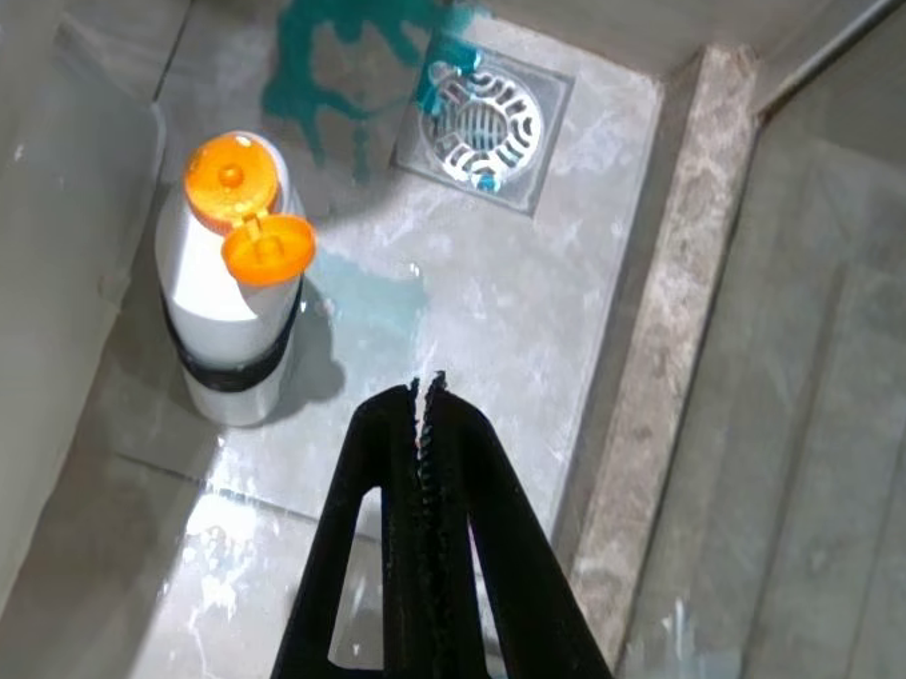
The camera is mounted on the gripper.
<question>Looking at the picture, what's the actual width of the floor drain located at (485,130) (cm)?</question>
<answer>~10.2 centimetres</answer>
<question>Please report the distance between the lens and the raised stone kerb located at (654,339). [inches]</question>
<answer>~20.8 inches</answer>
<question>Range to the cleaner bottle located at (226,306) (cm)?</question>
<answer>~31.7 centimetres</answer>
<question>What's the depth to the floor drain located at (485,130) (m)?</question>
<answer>~0.587 metres</answer>
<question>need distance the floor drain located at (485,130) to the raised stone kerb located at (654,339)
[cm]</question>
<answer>~18.8 centimetres</answer>
